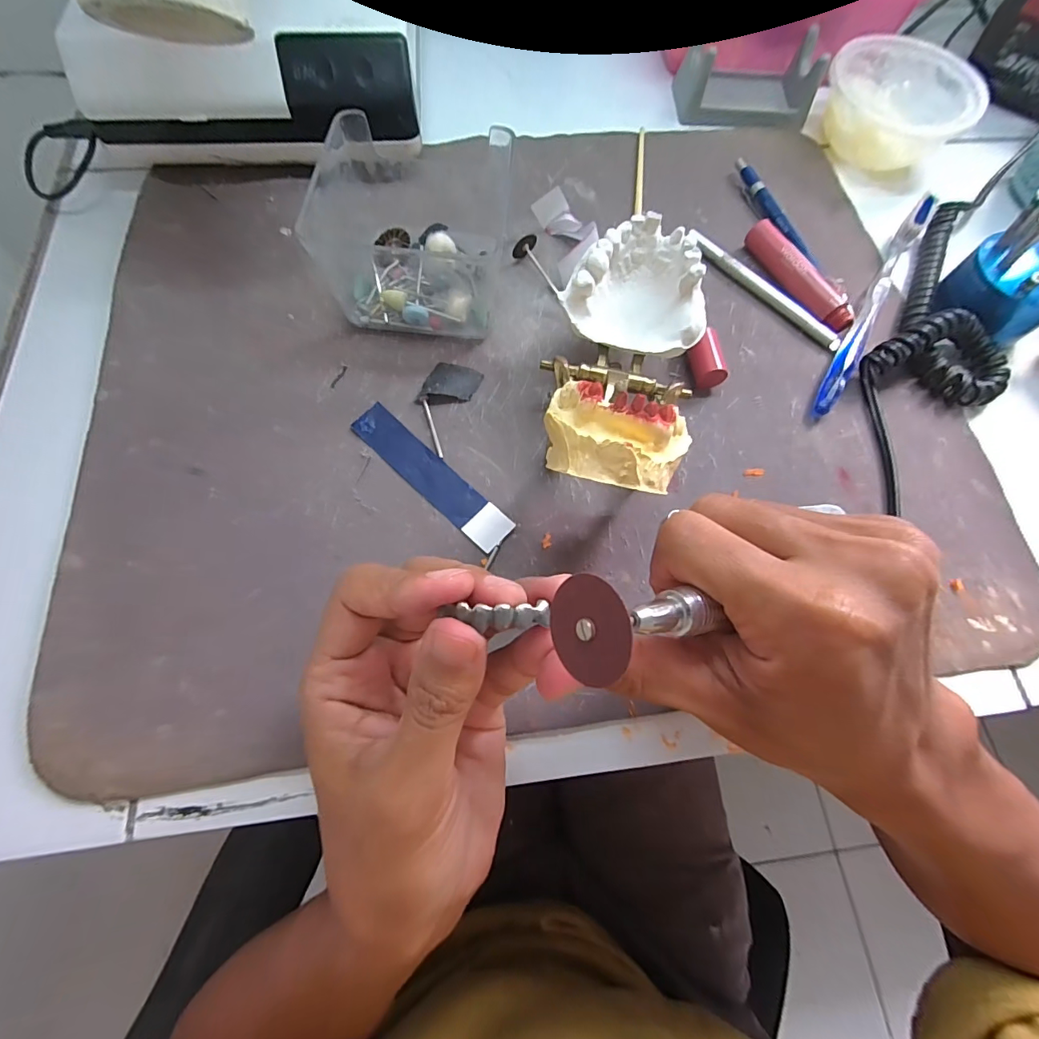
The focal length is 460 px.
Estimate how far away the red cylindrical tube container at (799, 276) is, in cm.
28.7
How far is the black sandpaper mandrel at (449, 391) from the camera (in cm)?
25.0
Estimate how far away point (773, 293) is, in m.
0.28
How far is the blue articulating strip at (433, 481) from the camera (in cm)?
23.7
